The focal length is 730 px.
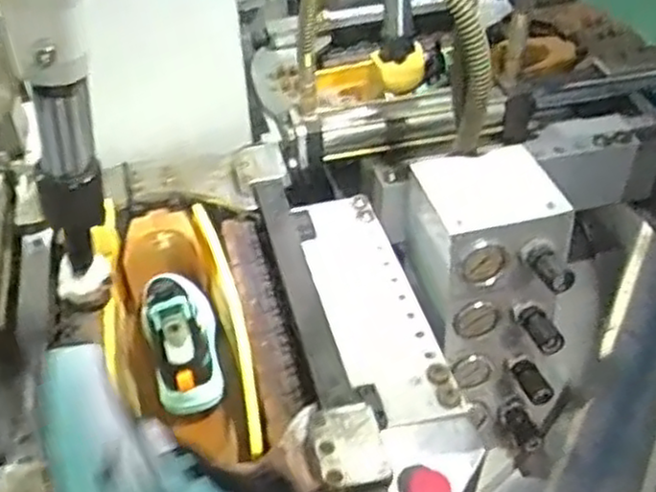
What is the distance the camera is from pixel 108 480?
317 mm

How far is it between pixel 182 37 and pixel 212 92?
8.5cm

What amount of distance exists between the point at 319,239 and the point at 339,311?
118 mm

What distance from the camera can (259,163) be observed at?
0.97m

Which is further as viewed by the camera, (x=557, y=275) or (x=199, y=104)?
(x=199, y=104)

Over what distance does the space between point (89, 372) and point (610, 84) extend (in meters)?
1.05

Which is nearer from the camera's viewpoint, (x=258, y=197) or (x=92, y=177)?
(x=92, y=177)

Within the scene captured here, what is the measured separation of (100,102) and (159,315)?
375 mm

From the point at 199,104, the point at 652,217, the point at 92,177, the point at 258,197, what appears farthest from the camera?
the point at 652,217

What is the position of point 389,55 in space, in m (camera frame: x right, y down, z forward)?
(0.088, -0.283, 1.151)

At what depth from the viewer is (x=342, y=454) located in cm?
62.3

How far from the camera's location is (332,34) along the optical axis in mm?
1400

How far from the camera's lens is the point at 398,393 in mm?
765

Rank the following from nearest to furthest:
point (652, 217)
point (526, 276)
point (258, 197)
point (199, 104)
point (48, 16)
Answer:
1. point (48, 16)
2. point (526, 276)
3. point (258, 197)
4. point (199, 104)
5. point (652, 217)

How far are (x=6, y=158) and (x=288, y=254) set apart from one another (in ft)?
1.32

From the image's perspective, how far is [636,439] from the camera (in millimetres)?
1204

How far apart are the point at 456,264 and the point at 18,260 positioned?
0.53 metres

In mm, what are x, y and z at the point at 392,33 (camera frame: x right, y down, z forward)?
(91, -311, 1136)

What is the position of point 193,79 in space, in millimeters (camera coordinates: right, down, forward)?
(-190, -229, 1032)

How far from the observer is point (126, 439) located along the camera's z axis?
0.34m

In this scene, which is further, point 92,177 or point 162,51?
point 162,51

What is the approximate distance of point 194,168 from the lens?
1.08m

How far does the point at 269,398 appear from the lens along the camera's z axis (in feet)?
2.43
